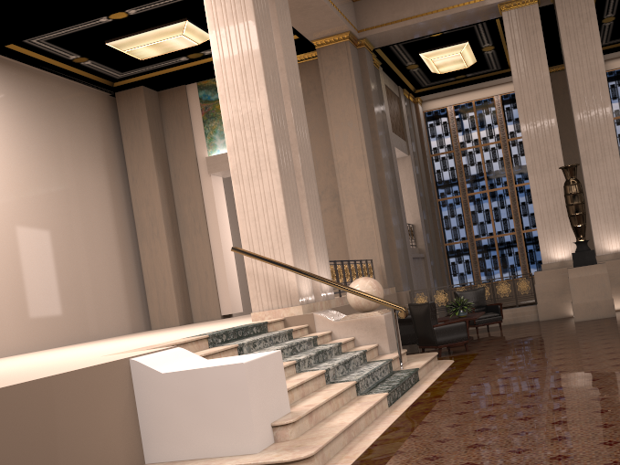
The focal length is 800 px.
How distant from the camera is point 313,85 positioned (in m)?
17.6

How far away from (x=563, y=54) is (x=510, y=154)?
7557 millimetres

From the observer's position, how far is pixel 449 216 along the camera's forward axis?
23.9 meters

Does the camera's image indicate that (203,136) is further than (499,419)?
Yes

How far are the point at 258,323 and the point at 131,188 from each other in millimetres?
9076

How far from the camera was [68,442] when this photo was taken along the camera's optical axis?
5148 mm

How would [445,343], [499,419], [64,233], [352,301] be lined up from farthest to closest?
[64,233], [445,343], [352,301], [499,419]

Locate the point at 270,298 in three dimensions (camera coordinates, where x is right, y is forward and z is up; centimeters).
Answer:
(-53, 1088, -89)

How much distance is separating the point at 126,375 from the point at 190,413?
0.57 metres

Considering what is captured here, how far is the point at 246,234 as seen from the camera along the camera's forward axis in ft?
36.1

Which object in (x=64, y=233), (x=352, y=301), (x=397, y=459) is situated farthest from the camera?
(x=64, y=233)

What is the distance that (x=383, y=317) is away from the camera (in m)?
10.4

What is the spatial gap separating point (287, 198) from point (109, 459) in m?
5.95

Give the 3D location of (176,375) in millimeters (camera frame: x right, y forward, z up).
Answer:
(-994, 5929, -1062)

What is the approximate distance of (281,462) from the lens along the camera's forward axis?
5.36m

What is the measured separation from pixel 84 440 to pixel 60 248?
10.7 m

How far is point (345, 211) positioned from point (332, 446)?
10.8 metres

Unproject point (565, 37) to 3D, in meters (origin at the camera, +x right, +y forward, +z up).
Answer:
(4.99, 16.04, 3.78)

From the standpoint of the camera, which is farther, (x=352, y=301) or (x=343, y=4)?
(x=343, y=4)

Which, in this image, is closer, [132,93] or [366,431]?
[366,431]

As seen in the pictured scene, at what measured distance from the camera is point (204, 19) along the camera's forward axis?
594 inches

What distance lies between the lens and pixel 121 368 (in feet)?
19.5

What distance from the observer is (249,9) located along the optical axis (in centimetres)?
1108
